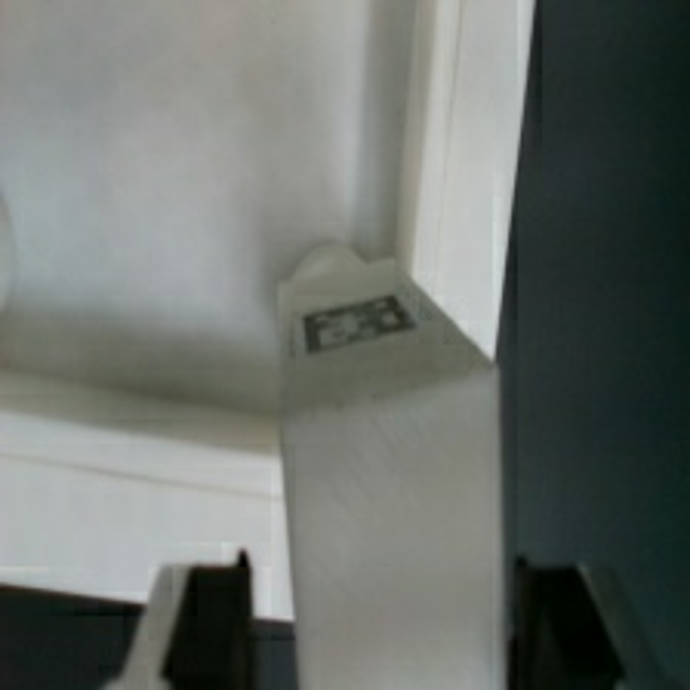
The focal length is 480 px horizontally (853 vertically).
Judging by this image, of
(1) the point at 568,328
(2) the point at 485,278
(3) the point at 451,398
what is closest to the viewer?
(3) the point at 451,398

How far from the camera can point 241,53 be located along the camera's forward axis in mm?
151

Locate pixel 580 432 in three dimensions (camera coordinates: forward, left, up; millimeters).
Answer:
(181, -86, -19)

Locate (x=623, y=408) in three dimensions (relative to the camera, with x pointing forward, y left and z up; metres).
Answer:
(0.183, -0.102, -0.014)

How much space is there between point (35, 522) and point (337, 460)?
0.348 ft

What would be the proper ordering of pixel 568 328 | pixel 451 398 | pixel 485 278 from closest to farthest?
pixel 451 398, pixel 485 278, pixel 568 328

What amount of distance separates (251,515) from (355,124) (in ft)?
0.250

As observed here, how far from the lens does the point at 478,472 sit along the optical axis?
72mm

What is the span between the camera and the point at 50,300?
0.495 feet

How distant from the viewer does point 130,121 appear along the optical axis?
5.86 inches

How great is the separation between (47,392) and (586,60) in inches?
7.23

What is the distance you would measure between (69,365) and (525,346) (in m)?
0.153

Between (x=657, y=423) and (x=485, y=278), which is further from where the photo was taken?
(x=657, y=423)

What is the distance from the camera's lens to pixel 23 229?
0.485 ft

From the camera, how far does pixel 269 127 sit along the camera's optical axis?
154mm

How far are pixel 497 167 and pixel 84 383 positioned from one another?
131mm

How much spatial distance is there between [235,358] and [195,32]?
58mm

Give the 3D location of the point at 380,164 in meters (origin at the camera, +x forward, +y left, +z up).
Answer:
(0.160, -0.010, 0.032)

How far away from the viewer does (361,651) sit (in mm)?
73

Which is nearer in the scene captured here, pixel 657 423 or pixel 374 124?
pixel 374 124

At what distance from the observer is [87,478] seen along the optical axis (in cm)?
13.3

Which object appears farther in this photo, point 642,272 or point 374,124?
point 642,272

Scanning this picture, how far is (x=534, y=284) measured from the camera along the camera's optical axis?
17.3 cm
